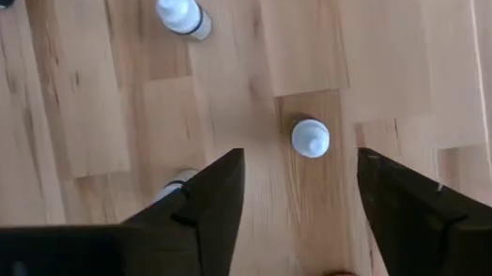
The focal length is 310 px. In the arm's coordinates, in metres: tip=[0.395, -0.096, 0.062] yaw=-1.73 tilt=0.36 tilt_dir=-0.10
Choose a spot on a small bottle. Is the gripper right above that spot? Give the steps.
Small bottle: at (186, 18)
Going straight down, the gripper lands at: (296, 147)
Gap right in the image: about -0.049 m
Gap up in the image: about 0.059 m
Image right, in the arm's axes = (cos(yaw), sin(yaw)) = (cos(-1.73), sin(-1.73)) = (-0.159, -0.987)
Image up, in the arm's axes = (-sin(yaw), cos(yaw)) = (0.987, -0.159)
Move = gap right * image right + gap up * image up = -0.049 * (-0.159, -0.987) + 0.059 * (0.987, -0.159) = (0.066, 0.039) m
Target = tip + move = (0.395, -0.096) + (0.066, 0.039) = (0.461, -0.057) m
Distance to move = sqrt(0.066^2 + 0.039^2) = 0.077 m
Lined up (within 0.02 m)? 0.077 >= 0.02, so no
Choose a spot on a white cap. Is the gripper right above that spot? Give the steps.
White cap: at (311, 139)
Going straight down, the gripper lands at: (296, 147)
Gap right in the image: about 0.007 m
Gap up in the image: about 0.004 m
Image right, in the arm's axes = (cos(yaw), sin(yaw)) = (cos(-1.73), sin(-1.73)) = (-0.159, -0.987)
Image up, in the arm's axes = (-sin(yaw), cos(yaw)) = (0.987, -0.159)
Move = gap right * image right + gap up * image up = 0.007 * (-0.159, -0.987) + 0.004 * (0.987, -0.159) = (0.003, -0.008) m
Target = tip + move = (0.395, -0.096) + (0.003, -0.008) = (0.398, -0.104) m
Distance to move = sqrt(0.003^2 + (-0.008)^2) = 0.009 m
Lined up (within 0.02 m)? 0.009 < 0.02, so yes
